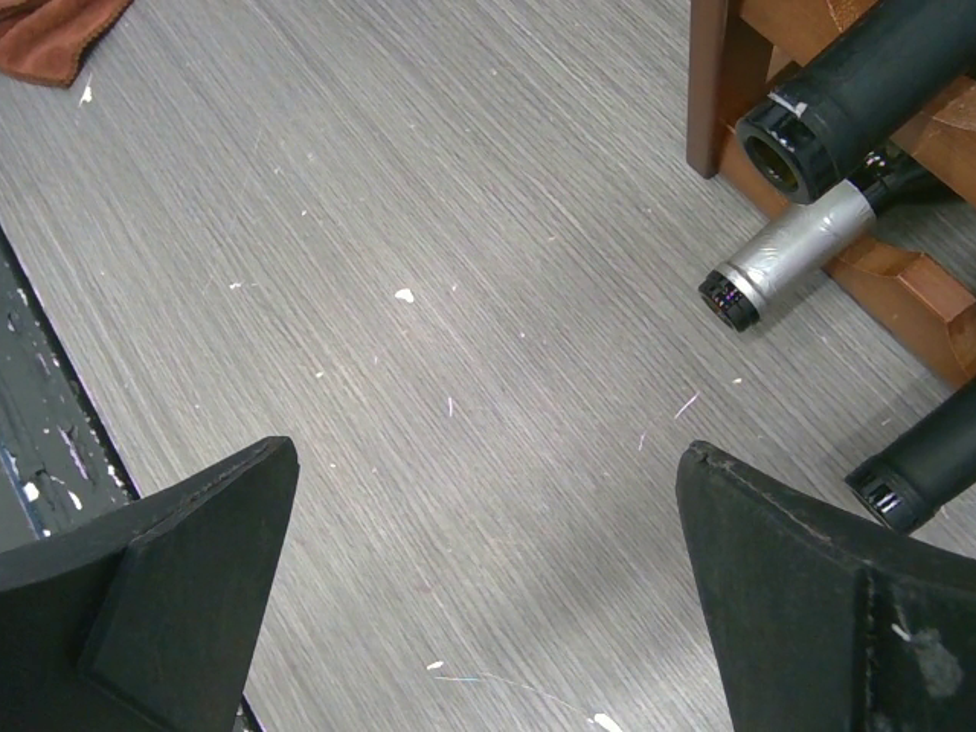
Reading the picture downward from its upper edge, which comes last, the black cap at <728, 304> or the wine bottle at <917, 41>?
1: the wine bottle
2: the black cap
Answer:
2: the black cap
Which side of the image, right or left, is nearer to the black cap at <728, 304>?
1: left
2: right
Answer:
2: right
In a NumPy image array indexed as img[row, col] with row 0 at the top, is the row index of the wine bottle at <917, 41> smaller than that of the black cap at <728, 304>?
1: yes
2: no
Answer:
1: yes
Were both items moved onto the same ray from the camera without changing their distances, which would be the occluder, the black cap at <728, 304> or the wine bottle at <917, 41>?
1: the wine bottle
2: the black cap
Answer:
1: the wine bottle
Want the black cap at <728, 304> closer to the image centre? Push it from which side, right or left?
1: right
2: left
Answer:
1: right
